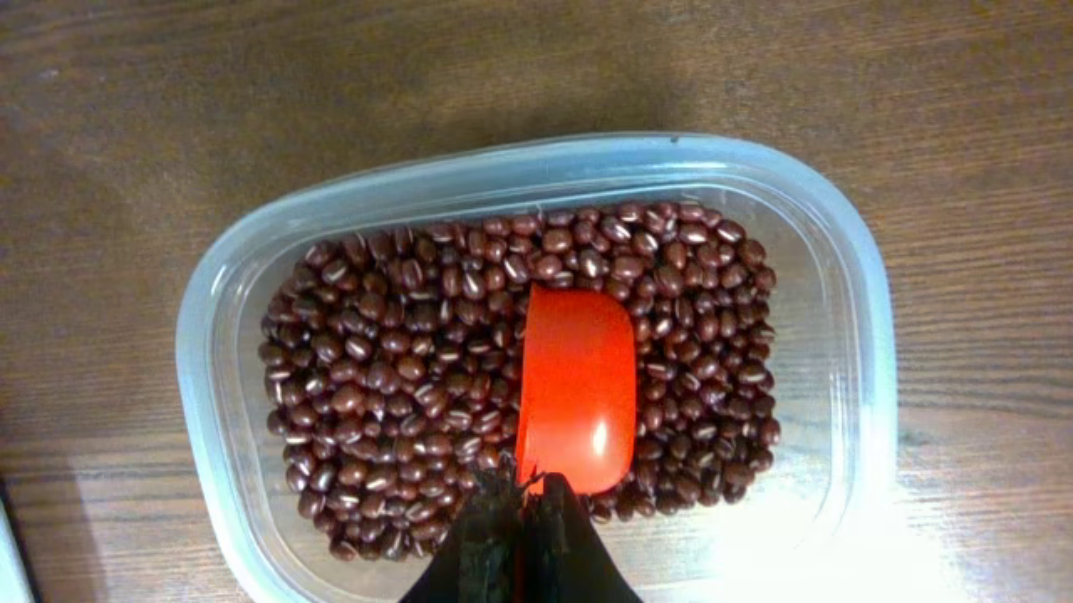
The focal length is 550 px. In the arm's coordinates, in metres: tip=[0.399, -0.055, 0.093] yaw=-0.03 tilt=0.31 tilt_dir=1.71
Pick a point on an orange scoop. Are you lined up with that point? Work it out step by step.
Orange scoop: pixel (579, 371)
Where the gripper would land: (538, 434)
Offset right in the image ≈ 0.010 m
Offset up in the image ≈ 0.014 m
Image right, in the arm's axes = (cos(yaw), sin(yaw)) = (cos(-0.03), sin(-0.03)) = (1.000, -0.030)
Image up, in the arm's axes = (-sin(yaw), cos(yaw)) = (0.030, 1.000)
Move = offset right × image right + offset up × image up = 0.010 × (1.000, -0.030) + 0.014 × (0.030, 1.000) = (0.010, 0.014) m
Target = tip + move = (0.399, -0.055) + (0.010, 0.014) = (0.409, -0.041) m
Length of the move = √(0.010² + 0.014²) = 0.017 m
Lined up (within 0.02 m)? 0.017 < 0.02, so yes
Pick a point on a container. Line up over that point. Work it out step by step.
Container: pixel (710, 553)
Where the gripper would land: (538, 434)
Offset right in the image ≈ 0.062 m
Offset up in the image ≈ -0.072 m
Image right, in the arm's axes = (cos(yaw), sin(yaw)) = (cos(-0.03), sin(-0.03)) = (1.000, -0.030)
Image up, in the arm's axes = (-sin(yaw), cos(yaw)) = (0.030, 1.000)
Move = offset right × image right + offset up × image up = 0.062 × (1.000, -0.030) + (-0.072) × (0.030, 1.000) = (0.060, -0.074) m
Target = tip + move = (0.399, -0.055) + (0.060, -0.074) = (0.459, -0.129) m
Length of the move = √(0.060² + (-0.074)²) = 0.095 m
Lined up before the move (within 0.02 m)? 0.095 ≥ 0.02, so no
